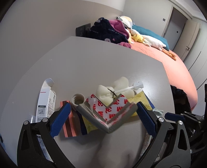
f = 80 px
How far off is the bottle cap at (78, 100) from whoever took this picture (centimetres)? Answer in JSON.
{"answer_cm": 14}
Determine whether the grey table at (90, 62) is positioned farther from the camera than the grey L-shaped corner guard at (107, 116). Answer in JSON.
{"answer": true}
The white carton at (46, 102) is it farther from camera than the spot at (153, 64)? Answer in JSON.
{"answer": false}
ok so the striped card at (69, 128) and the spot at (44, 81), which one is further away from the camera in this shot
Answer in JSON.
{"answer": "spot at (44, 81)"}
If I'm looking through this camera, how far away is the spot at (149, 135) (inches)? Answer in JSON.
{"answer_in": 4}
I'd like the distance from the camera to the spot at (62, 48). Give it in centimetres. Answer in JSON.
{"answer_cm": 27}
